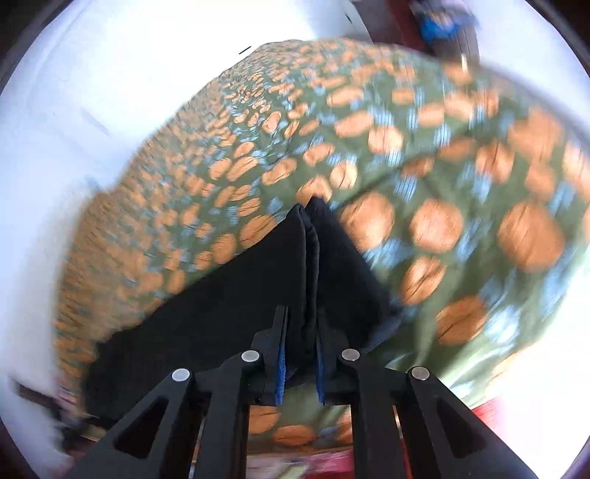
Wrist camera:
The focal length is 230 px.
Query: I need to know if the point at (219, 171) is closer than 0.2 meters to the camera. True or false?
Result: false
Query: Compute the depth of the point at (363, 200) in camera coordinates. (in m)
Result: 0.183 meters
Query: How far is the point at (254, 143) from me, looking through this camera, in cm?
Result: 32.5 centimeters
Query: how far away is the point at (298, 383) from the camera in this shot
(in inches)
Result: 5.4 inches
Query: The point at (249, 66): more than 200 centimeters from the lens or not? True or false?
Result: false
